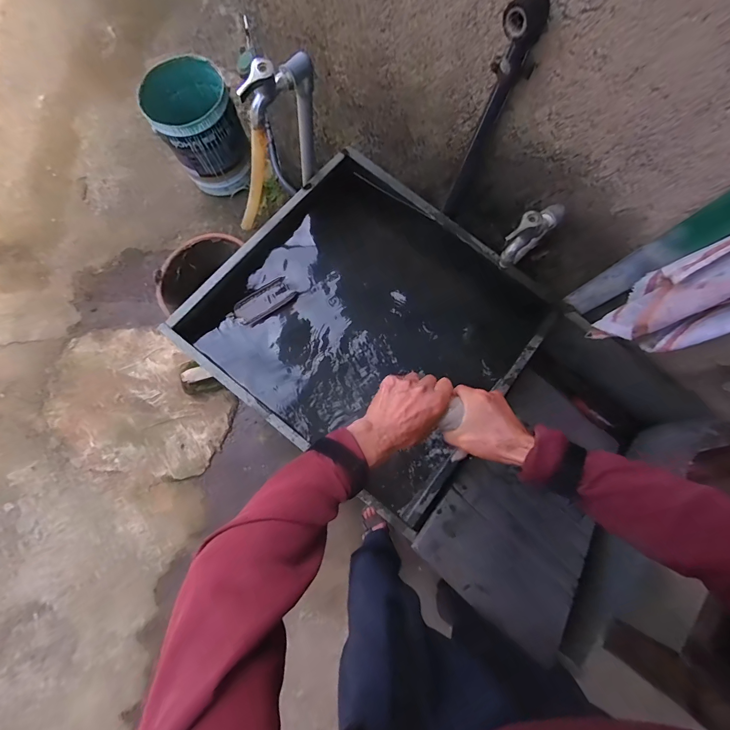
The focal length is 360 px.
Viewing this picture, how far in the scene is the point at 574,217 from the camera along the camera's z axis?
0.602m

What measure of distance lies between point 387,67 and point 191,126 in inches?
36.07

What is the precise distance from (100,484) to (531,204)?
154.7cm

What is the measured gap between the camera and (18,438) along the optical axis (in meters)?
1.320

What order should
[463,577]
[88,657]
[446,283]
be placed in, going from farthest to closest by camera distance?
1. [88,657]
2. [446,283]
3. [463,577]

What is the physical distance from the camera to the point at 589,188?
54.4cm

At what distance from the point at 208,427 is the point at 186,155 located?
982 mm

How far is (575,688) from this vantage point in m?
0.535

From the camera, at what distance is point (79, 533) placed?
1227 mm

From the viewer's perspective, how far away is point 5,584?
3.879 feet

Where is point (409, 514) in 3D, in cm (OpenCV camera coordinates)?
(7.5, 25.5, 61.1)

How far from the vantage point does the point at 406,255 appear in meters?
0.832

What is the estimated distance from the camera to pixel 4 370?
1349 mm

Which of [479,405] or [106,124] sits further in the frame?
[106,124]

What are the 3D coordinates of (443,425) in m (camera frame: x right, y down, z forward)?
(0.100, 0.077, 0.456)

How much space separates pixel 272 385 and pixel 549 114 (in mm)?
606

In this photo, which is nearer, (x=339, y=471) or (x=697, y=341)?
(x=339, y=471)

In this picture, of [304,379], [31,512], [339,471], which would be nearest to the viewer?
[339,471]

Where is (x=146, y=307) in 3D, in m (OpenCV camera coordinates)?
(-0.849, -0.225, 1.393)

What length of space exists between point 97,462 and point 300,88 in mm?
1364

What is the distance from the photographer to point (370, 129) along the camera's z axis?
75.5cm

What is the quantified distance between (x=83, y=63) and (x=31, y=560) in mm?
2067

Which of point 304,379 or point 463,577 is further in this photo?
point 304,379
